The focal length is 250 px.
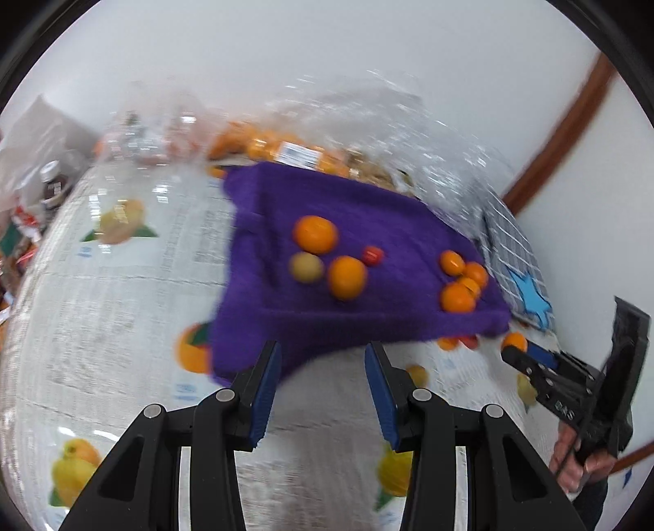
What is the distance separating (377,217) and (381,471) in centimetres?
31.0

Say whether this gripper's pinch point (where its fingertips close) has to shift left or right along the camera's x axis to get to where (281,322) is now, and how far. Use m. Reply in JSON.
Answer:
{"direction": "left", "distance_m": 0.026}

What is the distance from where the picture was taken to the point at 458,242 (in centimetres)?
35.9

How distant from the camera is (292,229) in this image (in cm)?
26.4

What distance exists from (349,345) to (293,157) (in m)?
0.28

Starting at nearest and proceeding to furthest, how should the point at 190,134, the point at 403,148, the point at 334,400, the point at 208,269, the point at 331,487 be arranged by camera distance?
the point at 331,487
the point at 334,400
the point at 208,269
the point at 190,134
the point at 403,148

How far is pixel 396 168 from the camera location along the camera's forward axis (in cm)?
36.9

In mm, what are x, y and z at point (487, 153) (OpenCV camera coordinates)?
(240, -191, 274)

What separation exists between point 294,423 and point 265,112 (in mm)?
406

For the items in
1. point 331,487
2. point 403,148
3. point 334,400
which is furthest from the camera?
point 403,148

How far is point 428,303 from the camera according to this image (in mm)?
272

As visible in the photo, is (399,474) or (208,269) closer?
(399,474)

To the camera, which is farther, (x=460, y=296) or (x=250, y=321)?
(x=460, y=296)

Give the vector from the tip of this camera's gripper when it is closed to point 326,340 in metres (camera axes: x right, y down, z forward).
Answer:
(0.003, 0.007, 0.053)

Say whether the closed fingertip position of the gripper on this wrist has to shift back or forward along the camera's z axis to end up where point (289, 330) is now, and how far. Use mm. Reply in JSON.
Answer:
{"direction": "forward", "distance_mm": 31}

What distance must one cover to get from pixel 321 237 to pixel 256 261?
76 mm

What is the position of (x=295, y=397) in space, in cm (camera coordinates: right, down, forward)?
(-2.0, 8.1, 16.7)

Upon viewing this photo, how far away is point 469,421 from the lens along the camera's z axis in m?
0.06

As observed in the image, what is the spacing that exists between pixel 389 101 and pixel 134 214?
1.398ft

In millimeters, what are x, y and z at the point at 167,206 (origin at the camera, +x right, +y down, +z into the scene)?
(-168, -83, 227)

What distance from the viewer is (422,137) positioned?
0.35m

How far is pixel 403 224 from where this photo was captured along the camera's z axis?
0.36m

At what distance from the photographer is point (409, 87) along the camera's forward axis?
33.9cm

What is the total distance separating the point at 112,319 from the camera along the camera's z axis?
0.14 m

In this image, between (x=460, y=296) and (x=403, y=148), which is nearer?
(x=460, y=296)

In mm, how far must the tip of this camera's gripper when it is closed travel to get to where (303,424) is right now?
70

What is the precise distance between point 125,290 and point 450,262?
368 millimetres
